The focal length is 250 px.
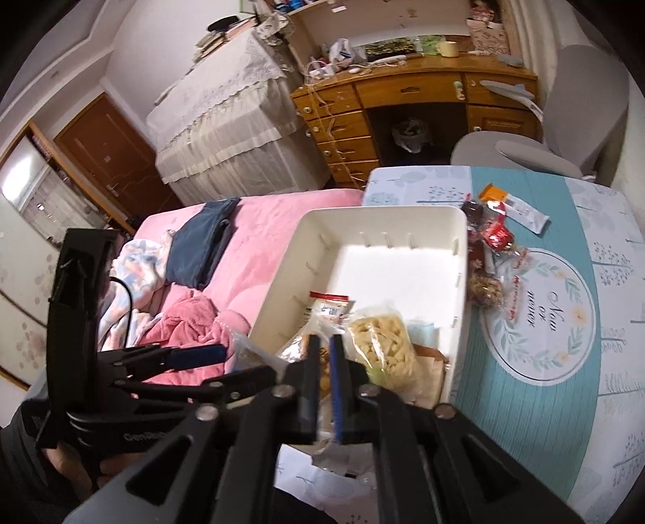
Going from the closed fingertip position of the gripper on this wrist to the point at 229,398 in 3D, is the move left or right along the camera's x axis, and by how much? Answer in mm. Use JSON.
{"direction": "left", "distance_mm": 55}

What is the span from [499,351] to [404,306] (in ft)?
0.49

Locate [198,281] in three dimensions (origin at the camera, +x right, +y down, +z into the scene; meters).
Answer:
(-0.423, 0.011, 0.761)

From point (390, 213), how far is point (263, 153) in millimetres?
1255

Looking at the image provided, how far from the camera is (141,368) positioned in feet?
0.45

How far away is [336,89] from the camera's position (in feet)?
2.96

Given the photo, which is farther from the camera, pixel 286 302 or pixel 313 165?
pixel 313 165

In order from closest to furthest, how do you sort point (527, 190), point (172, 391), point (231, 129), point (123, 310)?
point (172, 391) → point (527, 190) → point (123, 310) → point (231, 129)

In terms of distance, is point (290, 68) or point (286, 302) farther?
point (290, 68)

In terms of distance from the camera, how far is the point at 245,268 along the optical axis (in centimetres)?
71.8

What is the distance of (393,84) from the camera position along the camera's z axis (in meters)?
0.79

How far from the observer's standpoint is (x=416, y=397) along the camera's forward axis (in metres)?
0.23

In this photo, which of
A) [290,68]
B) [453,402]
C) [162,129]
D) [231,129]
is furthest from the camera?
[162,129]

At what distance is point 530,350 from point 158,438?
371mm

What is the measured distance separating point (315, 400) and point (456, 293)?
0.29m

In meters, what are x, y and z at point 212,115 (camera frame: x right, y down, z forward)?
(-0.698, -1.023, 1.189)

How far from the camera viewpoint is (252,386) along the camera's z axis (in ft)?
0.46

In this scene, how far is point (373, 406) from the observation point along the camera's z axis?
0.07 m

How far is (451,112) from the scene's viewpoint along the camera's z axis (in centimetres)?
110.7

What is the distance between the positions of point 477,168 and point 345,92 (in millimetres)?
843

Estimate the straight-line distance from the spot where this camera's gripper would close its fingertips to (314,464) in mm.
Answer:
155

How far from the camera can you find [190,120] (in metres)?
1.30

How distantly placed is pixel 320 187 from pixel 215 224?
34.48 inches

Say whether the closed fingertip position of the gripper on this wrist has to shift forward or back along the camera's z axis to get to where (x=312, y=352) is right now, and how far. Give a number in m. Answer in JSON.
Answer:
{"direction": "back", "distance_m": 0.023}

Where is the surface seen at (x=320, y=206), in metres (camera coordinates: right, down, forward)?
(-0.009, -0.212, 0.710)

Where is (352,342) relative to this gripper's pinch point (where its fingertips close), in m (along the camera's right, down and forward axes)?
(0.030, 0.031, 0.125)

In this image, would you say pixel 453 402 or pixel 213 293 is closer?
pixel 453 402
